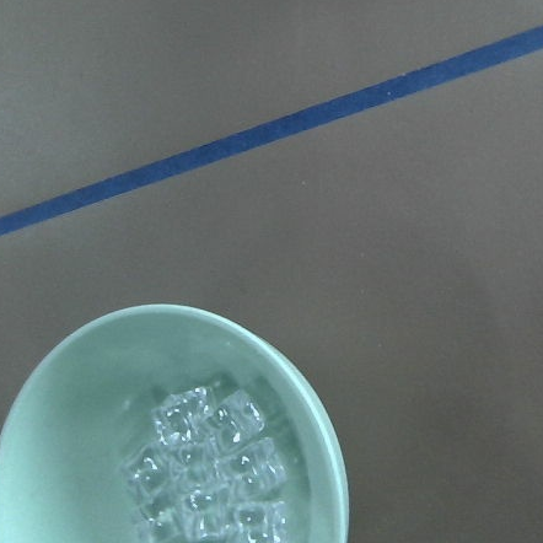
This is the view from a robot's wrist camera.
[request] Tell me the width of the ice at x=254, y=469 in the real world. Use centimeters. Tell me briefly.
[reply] The true width of the ice at x=254, y=469 is 2.2 centimetres.
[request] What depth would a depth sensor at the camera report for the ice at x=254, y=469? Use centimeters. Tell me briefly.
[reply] From where the picture was taken, the ice at x=254, y=469 is about 23.3 centimetres away.
